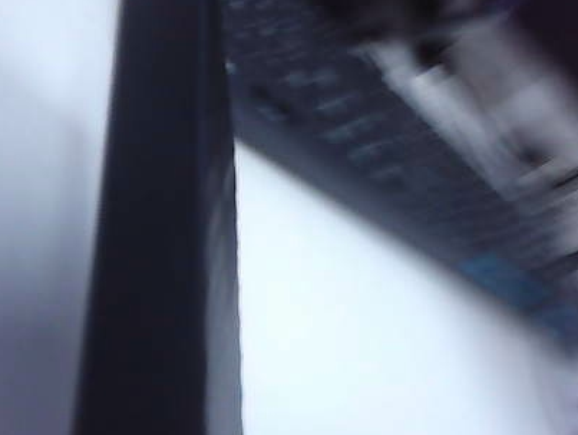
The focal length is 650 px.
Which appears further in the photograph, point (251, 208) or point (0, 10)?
point (251, 208)

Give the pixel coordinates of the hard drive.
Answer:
(162, 292)

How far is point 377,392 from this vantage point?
25.0cm

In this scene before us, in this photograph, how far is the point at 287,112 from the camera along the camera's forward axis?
27.0 centimetres

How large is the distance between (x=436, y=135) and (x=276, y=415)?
0.929 feet

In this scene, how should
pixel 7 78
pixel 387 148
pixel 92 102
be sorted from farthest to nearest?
pixel 387 148
pixel 92 102
pixel 7 78

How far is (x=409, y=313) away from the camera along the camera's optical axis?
1.020ft

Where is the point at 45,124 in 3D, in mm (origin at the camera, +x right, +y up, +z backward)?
(-68, 26, -178)

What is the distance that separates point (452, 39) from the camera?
587mm

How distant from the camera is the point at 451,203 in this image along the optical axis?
384mm

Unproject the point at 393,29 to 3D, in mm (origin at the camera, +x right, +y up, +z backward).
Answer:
(78, 140, -498)

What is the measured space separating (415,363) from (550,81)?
0.348 m

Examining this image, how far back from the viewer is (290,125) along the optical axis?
0.876 ft

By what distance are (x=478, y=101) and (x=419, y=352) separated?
1.533ft

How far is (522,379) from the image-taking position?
0.385 meters

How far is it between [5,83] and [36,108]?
0.40 inches

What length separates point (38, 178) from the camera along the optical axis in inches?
6.54

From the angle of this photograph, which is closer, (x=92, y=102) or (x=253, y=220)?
(x=92, y=102)
